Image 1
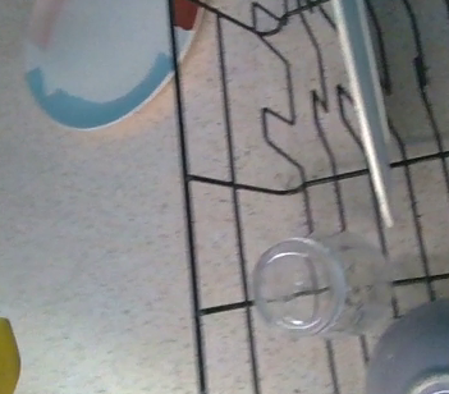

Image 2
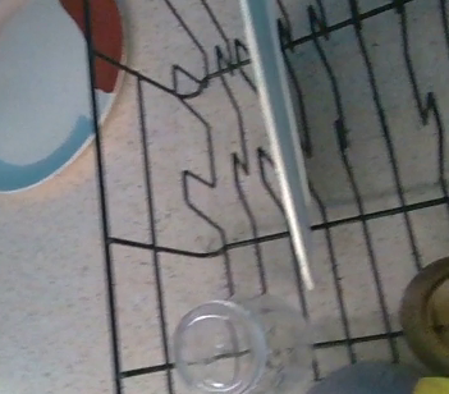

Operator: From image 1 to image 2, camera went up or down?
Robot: up
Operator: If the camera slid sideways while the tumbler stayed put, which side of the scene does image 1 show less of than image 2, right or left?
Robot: right
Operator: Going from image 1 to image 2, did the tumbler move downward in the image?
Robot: yes
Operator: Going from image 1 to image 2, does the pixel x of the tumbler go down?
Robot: yes
